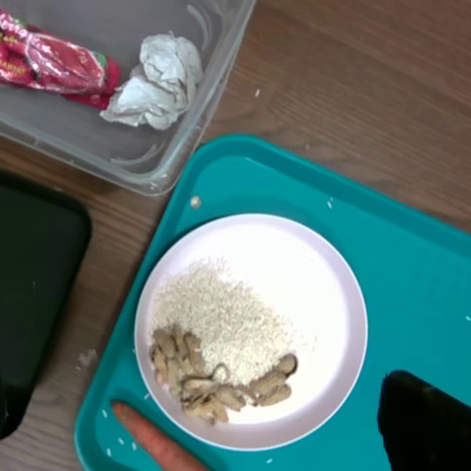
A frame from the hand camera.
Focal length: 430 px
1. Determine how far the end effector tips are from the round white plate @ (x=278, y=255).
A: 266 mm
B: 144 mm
A: 266 mm
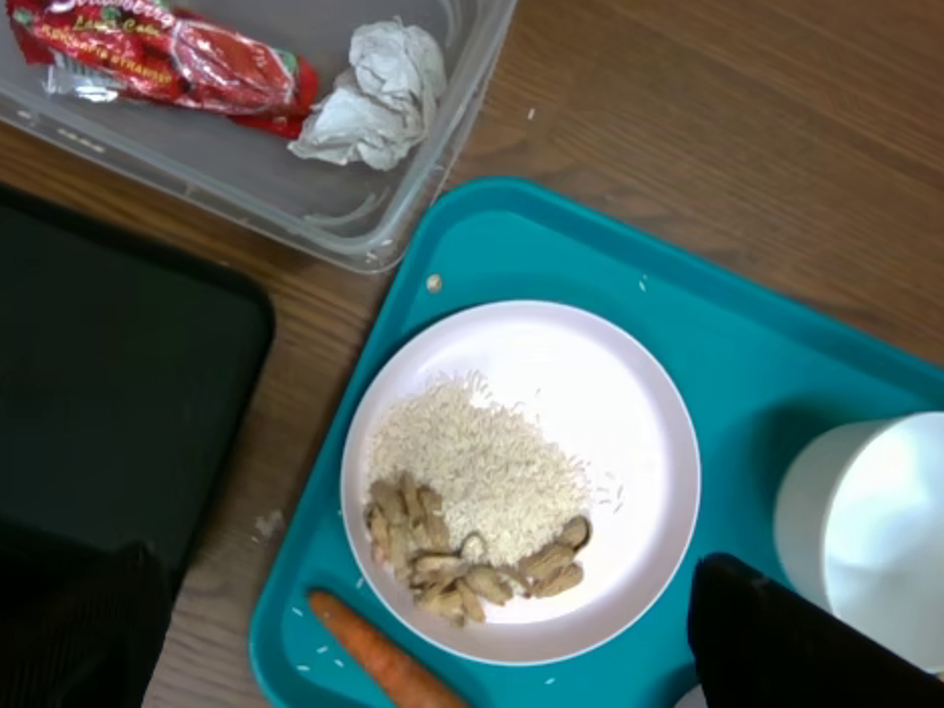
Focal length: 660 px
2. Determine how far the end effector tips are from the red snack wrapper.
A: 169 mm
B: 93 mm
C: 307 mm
C: 307 mm
